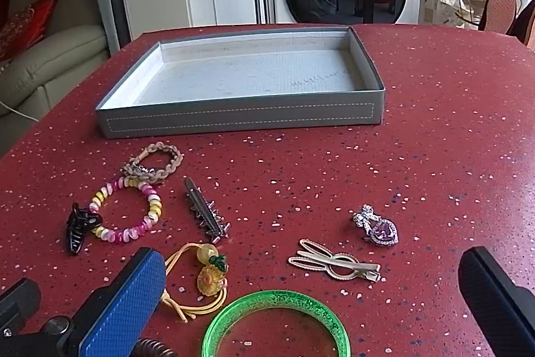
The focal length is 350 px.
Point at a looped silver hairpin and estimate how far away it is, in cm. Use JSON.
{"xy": [314, 256], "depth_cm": 21.2}
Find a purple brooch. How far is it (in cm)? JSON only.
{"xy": [381, 231], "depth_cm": 21.9}
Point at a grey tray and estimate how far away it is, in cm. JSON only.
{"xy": [261, 77], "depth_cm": 41.5}
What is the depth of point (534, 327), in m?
0.061
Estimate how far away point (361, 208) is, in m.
0.247
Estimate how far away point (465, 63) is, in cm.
46.4
